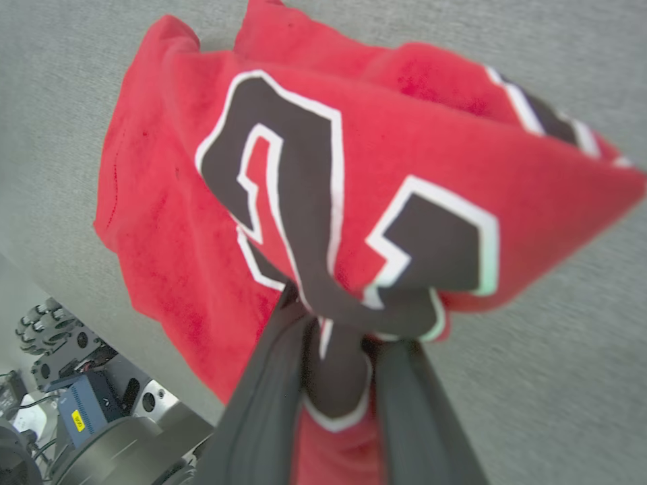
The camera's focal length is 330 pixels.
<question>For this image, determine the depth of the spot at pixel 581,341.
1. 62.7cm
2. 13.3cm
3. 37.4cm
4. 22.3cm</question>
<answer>2</answer>
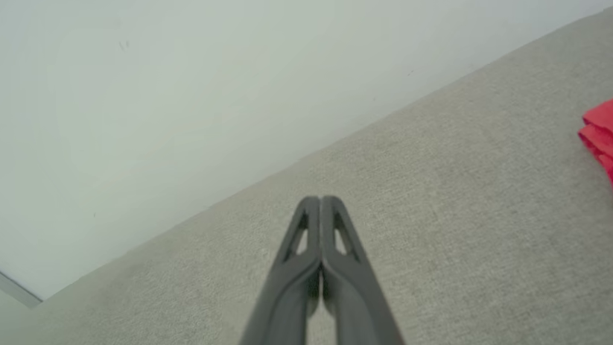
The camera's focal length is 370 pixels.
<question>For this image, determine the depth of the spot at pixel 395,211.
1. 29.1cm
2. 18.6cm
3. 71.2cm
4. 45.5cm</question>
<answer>1</answer>
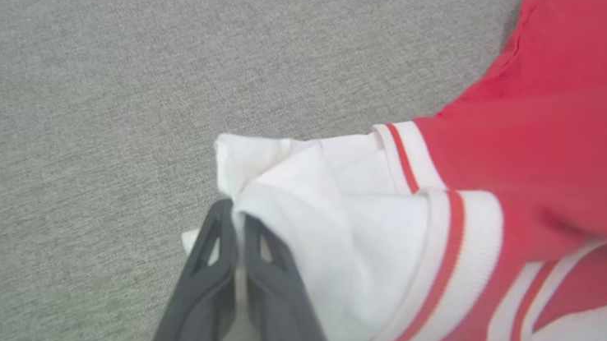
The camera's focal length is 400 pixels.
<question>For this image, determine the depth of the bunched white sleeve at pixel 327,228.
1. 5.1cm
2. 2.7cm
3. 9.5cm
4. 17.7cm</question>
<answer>3</answer>
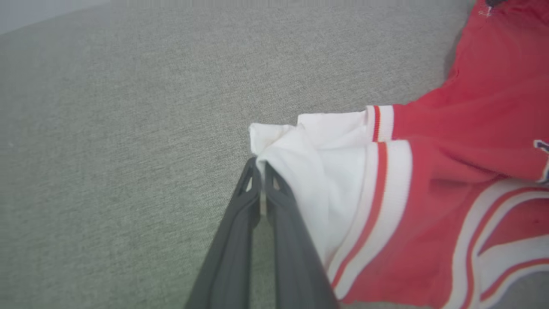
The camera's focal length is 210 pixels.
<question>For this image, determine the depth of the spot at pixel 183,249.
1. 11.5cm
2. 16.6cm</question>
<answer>1</answer>
